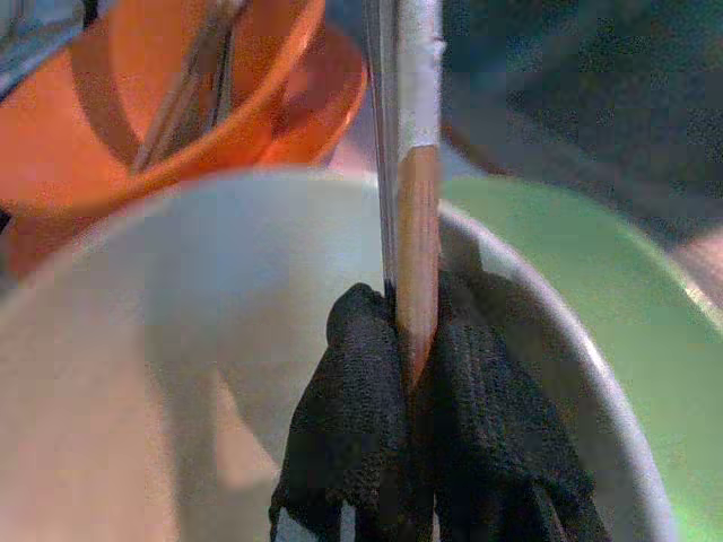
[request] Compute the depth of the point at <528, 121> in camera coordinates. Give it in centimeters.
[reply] Roughly 20.0 centimeters from the viewpoint.
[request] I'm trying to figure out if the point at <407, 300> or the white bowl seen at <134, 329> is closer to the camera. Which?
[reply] Closer: the point at <407, 300>
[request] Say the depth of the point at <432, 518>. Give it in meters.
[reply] The point at <432, 518> sits about 0.068 meters away.
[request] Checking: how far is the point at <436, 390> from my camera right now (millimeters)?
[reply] I'd say 71 millimeters.
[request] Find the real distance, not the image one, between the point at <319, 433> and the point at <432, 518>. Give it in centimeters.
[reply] They're about 2.4 centimeters apart.
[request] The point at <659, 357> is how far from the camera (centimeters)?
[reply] About 13.1 centimeters from the camera.
